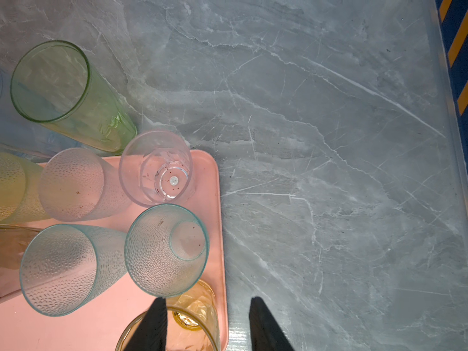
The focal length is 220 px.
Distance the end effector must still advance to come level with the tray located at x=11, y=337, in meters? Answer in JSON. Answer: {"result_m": 0.124}
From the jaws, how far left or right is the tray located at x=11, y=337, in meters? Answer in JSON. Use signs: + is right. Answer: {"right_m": -0.294}
